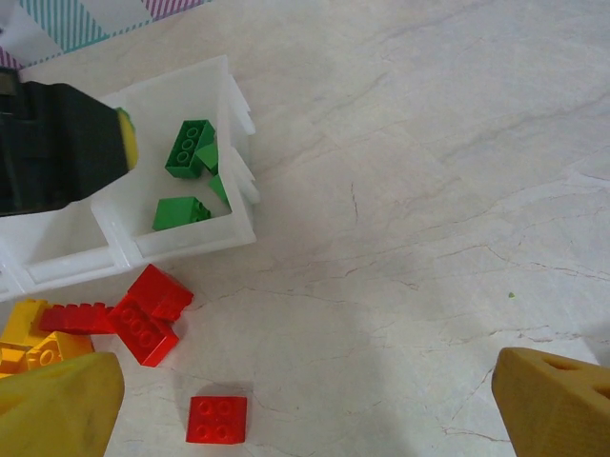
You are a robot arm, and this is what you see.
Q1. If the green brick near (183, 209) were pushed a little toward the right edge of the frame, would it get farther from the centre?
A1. no

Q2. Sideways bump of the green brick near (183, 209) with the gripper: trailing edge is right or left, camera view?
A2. right

